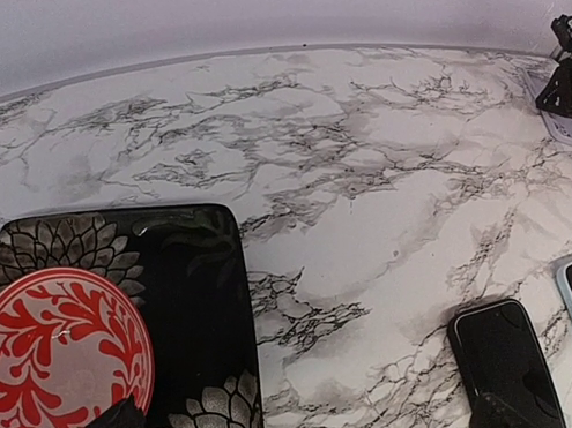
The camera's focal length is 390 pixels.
In the frame, are the gripper jaws left or right of the phone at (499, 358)?

left

Hey, can you tell whether the black patterned tray at (176, 260) is left or right of the gripper in this picture?

left

On screen, must the black patterned tray at (176, 260) move down or up to reach the red-patterned dish at (60, 346)?

down

To get to the red-patterned dish at (60, 346) in this view, which way must the phone slide, left or right?

left

